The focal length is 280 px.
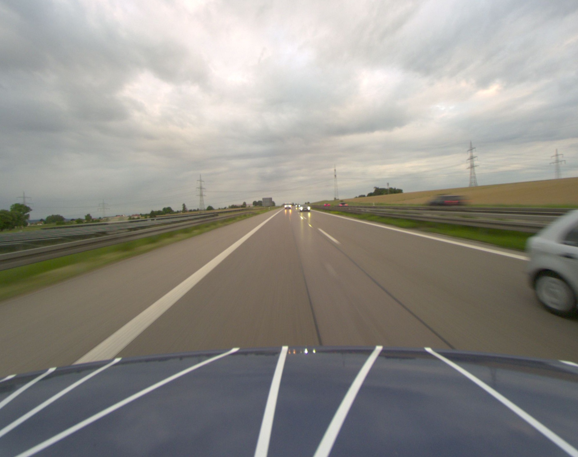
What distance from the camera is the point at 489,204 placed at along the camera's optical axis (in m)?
24.6

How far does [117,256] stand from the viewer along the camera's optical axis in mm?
9302

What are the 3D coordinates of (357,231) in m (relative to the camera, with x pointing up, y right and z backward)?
(-0.16, 3.80, -15.53)

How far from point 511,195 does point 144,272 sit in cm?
9040

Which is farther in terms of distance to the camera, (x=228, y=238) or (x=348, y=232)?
(x=348, y=232)

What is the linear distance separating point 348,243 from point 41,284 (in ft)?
31.0

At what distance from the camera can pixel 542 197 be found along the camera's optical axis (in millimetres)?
57373

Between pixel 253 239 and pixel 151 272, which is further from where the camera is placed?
pixel 253 239

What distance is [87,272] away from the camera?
735cm

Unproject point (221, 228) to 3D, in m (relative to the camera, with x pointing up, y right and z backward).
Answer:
(0.01, -5.00, -20.48)

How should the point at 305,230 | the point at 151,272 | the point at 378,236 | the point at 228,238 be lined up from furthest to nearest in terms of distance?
the point at 305,230
the point at 228,238
the point at 378,236
the point at 151,272

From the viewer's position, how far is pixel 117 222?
29.7 feet

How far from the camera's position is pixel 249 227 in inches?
802

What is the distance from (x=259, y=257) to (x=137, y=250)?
5040mm

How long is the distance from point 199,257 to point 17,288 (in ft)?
14.3

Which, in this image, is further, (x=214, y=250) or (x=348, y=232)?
(x=348, y=232)

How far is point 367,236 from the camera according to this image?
1325 centimetres

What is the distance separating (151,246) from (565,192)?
82.8 metres

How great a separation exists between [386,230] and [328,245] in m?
6.36

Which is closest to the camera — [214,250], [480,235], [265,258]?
[480,235]

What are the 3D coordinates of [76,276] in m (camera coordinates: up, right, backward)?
(-1.18, -5.25, -6.92)

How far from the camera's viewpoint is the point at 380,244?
35.1ft

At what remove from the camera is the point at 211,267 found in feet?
25.1
